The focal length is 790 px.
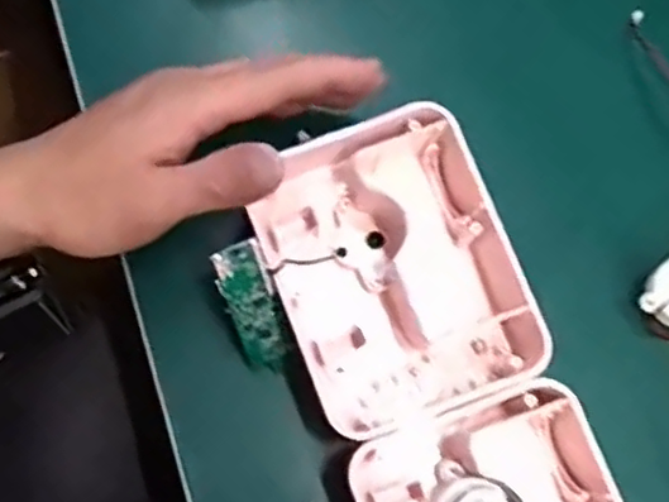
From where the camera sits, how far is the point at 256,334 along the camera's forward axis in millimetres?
352

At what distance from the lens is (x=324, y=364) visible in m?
0.363

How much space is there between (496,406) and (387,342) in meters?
0.056

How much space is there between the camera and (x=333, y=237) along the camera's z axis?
1.242 feet

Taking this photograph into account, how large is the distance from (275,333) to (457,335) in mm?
84

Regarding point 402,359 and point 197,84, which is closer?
point 197,84

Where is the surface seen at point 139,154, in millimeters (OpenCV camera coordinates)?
(-75, -37, 304)

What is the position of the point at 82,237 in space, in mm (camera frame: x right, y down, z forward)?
(-100, -6, 307)

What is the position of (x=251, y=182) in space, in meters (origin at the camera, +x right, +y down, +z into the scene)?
(-0.031, -0.025, 0.290)

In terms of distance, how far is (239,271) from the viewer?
33.5 centimetres

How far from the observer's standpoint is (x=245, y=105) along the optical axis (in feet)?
1.070

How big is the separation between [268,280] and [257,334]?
0.095ft

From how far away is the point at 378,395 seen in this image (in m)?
0.365

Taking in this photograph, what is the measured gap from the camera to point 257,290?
342 mm

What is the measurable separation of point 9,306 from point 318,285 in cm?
14.1

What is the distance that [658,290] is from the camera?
1.197 feet

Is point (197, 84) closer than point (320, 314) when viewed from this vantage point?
Yes

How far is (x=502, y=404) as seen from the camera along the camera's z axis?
0.342m

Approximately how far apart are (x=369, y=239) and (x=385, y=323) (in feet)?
0.132
